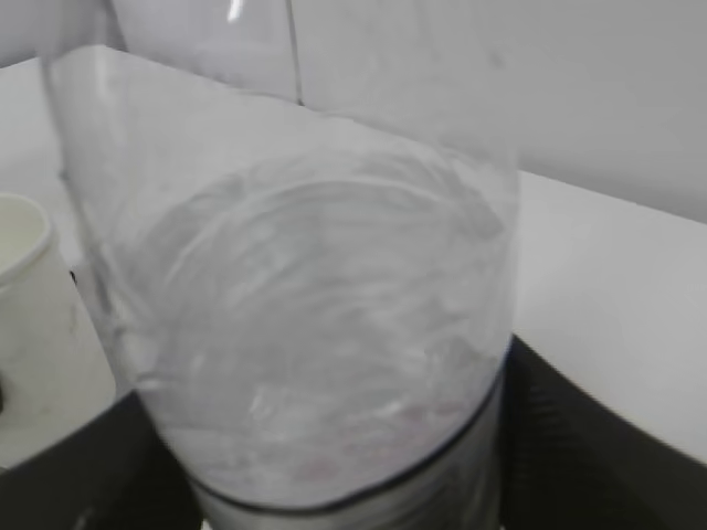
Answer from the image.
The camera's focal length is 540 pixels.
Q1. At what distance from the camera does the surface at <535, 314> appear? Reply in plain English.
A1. Its depth is about 11.1 inches.

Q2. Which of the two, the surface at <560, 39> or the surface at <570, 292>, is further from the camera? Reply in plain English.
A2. The surface at <560, 39> lies farther out.

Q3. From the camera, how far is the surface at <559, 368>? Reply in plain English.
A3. Roughly 10.0 inches.

